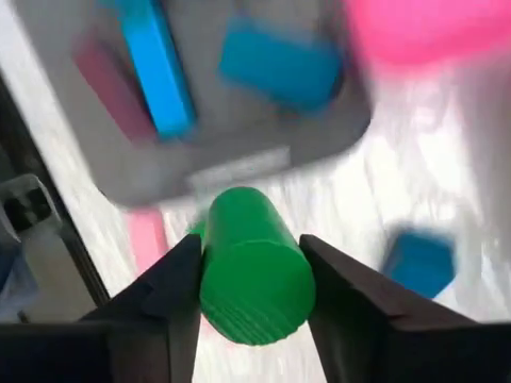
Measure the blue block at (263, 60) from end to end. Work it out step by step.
Actual size ≈ 5.8 cm
Opposite edges: (224, 49), (334, 81)
Size in the image = √((334 − 224)² + (81 − 49)²) = 115 px
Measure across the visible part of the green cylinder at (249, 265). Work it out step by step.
Actual size ≈ 2.4 cm
Opposite edges: (205, 265), (309, 265)
Size in the image = 309 − 205 = 104 px
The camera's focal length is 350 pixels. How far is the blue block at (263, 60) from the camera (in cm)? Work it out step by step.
Distance from the camera = focal length × actual size / size in the image = 350 × 5.8 / 115 = 17.7 cm
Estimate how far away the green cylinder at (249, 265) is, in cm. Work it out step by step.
Distance from the camera = focal length × actual size / size in the image = 350 × 2.4 / 104 = 8.1 cm
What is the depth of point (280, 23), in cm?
19.7
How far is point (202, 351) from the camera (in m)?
0.319
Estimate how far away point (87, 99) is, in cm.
26.4
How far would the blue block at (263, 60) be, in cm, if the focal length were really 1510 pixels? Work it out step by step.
Distance from the camera = focal length × actual size / size in the image = 1510 × 5.8 / 115 = 76.2 cm
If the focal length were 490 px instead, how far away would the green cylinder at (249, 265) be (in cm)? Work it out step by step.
Distance from the camera = focal length × actual size / size in the image = 490 × 2.4 / 104 = 11.3 cm
